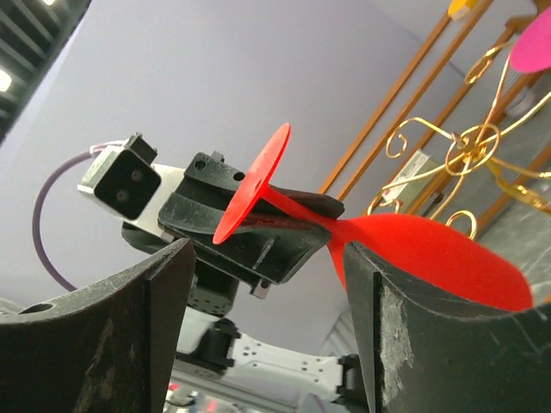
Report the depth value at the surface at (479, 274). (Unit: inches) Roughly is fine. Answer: I'd say 7 inches.
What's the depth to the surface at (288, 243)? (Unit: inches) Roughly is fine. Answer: Roughly 8 inches.
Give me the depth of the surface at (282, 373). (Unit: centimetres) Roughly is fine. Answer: That's 57 centimetres.
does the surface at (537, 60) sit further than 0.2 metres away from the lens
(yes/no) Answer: yes
